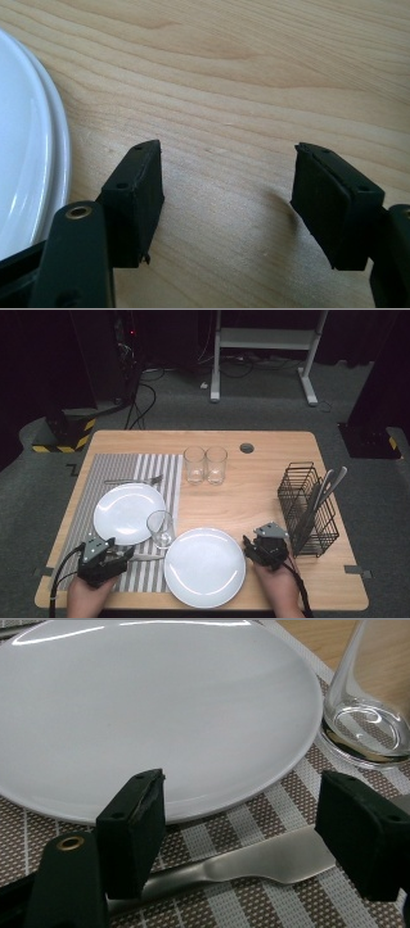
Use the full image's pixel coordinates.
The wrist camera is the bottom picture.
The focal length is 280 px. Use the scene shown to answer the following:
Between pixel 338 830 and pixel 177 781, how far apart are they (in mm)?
98

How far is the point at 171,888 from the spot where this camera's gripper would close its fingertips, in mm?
49

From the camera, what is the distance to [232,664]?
23.2 cm

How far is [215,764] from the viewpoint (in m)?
0.171

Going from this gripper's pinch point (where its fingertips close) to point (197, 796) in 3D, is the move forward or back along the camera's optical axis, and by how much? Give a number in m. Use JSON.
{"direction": "forward", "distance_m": 0.038}

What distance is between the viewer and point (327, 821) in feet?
0.304

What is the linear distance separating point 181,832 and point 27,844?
75mm

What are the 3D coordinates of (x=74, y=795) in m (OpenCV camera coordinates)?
(-0.065, 0.011, 0.140)

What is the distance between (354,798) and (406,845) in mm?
17

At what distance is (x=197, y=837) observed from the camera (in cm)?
14.0

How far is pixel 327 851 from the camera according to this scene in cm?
13.2

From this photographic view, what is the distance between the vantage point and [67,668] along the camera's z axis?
0.211m

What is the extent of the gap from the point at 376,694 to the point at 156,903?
151 millimetres

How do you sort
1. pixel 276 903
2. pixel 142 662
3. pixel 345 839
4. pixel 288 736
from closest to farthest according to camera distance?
1. pixel 345 839
2. pixel 276 903
3. pixel 288 736
4. pixel 142 662

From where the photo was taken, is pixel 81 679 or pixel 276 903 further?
pixel 81 679

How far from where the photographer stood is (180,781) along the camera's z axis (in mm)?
164

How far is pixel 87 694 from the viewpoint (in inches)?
8.11

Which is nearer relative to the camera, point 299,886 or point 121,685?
point 299,886

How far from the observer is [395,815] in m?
0.068

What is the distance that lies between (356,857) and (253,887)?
0.060 metres

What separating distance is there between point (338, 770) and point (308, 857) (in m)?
0.069

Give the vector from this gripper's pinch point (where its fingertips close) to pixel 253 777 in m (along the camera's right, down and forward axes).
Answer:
(0.013, -0.006, 0.037)

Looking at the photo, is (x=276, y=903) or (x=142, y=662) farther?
(x=142, y=662)

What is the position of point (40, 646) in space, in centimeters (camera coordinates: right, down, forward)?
(-12.4, -9.6, 21.3)

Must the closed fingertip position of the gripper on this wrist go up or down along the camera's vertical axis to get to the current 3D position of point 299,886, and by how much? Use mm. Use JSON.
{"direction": "down", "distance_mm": 44}

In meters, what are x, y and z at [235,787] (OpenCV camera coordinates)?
(0.016, 0.007, 0.148)

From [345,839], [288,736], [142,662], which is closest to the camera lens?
[345,839]
